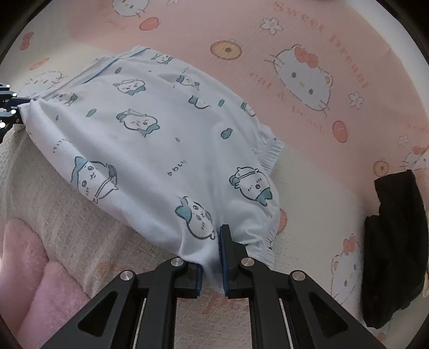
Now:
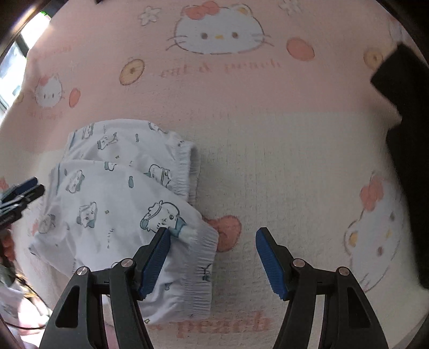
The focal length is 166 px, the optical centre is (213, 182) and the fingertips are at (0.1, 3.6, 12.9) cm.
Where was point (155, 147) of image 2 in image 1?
[241, 123]
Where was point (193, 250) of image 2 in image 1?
[270, 223]
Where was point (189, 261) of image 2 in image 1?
[266, 229]
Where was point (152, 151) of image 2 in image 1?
[238, 124]
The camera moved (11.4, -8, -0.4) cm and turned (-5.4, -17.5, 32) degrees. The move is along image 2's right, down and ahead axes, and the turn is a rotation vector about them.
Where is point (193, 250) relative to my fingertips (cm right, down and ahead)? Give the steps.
Match in image 1: (270, 223)
Lens distortion: small
Corrected for the turn = (270, 223) rotated by (5.4, 17.5, -32) degrees = (344, 155)
Parallax in x = 344 − 193 = 151 px
Pixels from centre = 344 − 213 = 131 px
Depth = (focal length × move right − pixels from centre × move ahead) / parallax = (166 × 11.4 − 131 × (-0.4)) / 151 = (1892.4 − (-52.4)) / 151 = 1944.8 / 151 = 12.9 cm
Right of the camera ≈ -1.6 cm
Down from the camera ≈ 5.6 cm
From the fingertips = (right, down, depth) − fingertips = (-1.6, 5.6, 12.9) − (0.1, 3.6, 12.9) = (-1.7, 2.0, 0.0) cm
Would closing now pinch that exact spot? no
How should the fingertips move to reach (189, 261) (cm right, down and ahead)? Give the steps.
Match in image 1: (266, 229)
Lens distortion: small
Corrected for the turn = (266, 229) rotated by (5.4, 17.5, -32) degrees = (343, 164)
Parallax in x = 343 − 189 = 154 px
Pixels from centre = 343 − 213 = 130 px
Depth = (focal length × move right − pixels from centre × move ahead) / parallax = (166 × 11.4 − 130 × (-0.4)) / 154 = (1892.4 − (-52)) / 154 = 1944.4 / 154 = 12.6 cm
Right of the camera ≈ -2.0 cm
Down from the camera ≈ 6.5 cm
From the fingertips = (right, down, depth) − fingertips = (-2.0, 6.5, 12.6) − (0.1, 3.6, 12.9) = (-2.1, 2.9, -0.3) cm
Would closing now pinch that exact spot? no
